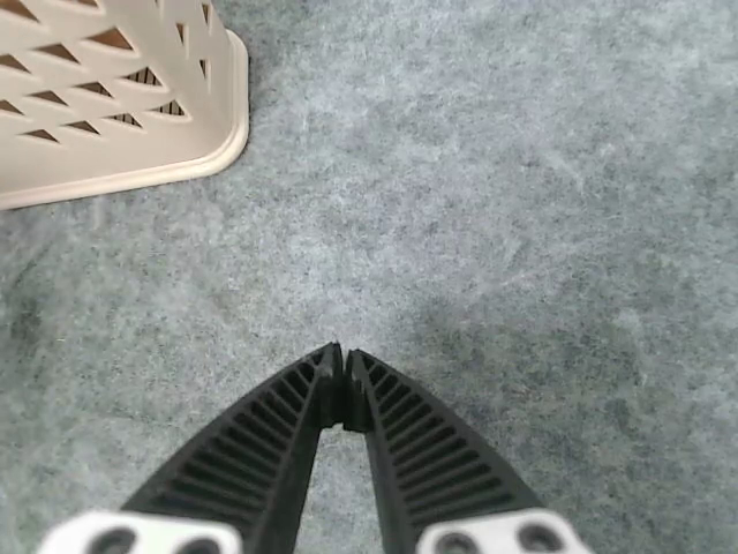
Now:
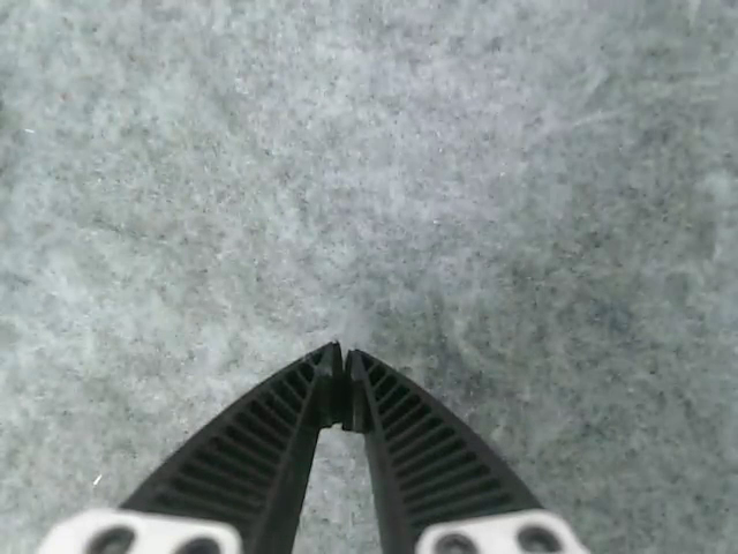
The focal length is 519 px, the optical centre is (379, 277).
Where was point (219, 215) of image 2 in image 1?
[220, 392]
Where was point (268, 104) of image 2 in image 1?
[258, 295]
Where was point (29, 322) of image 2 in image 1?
[57, 507]
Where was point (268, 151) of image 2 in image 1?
[259, 334]
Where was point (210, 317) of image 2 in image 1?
hidden
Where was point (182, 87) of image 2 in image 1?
[189, 290]
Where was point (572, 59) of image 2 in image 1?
[496, 234]
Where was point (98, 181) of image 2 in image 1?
[120, 375]
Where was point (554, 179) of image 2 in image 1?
[496, 331]
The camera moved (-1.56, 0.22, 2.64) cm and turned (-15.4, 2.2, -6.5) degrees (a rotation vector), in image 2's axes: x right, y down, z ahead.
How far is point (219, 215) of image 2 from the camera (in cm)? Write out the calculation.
Match in image 1: (220, 392)
Lens distortion: small
Corrected for the turn = (220, 392) rotated by (15.4, -2.2, 6.5) degrees = (197, 232)
Shift in x = 197 - 219 = -22 px
Pixels from centre = 197 - 379 = -182 px
Depth = (focal length × move right - pixels from centre × move ahead) / shift = (519 × (-1.56) - (-182) × 2.64) / (-22) = (-809.64 - (-480.48)) / (-22) = -329.16 / (-22) = 15.0 cm
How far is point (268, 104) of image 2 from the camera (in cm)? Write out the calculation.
Match in image 1: (258, 295)
Lens distortion: small
Corrected for the turn = (258, 295) rotated by (15.4, -2.2, 6.5) degrees = (239, 137)
Shift in y = 137 - 104 = 33 px
Pixels from centre = 137 - 277 = -140 px
Depth = (focal length × move down - pixels from centre × move ahead) / shift = (519 × 0.22 - (-140) × 2.64) / 33 = (114.18 - (-369.6)) / 33 = 483.78 / 33 = 14.7 cm
